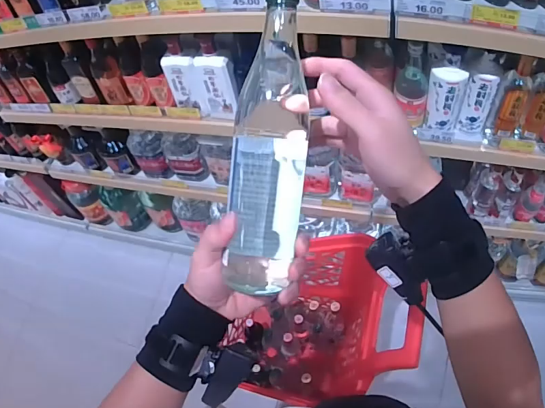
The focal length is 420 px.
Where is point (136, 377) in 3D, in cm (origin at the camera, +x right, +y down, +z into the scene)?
(-13.0, 17.5, 37.8)

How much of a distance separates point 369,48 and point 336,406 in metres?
0.718

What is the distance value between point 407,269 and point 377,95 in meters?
0.160

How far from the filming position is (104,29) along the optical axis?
0.826 m

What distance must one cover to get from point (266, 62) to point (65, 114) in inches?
42.40

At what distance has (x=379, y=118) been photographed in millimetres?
325

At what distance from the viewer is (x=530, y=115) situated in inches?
31.91

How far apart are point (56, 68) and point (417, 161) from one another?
1.118 meters

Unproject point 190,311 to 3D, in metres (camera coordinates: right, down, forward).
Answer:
(-0.078, 0.106, 0.400)

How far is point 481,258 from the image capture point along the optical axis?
1.077 ft

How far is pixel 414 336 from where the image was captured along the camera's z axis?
0.713 m

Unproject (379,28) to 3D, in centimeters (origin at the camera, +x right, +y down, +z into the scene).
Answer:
(19.6, -30.8, 68.9)

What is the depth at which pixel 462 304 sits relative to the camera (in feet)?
1.114

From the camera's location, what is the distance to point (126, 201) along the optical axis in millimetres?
1711

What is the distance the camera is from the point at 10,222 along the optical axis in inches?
87.09

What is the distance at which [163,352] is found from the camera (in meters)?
0.389
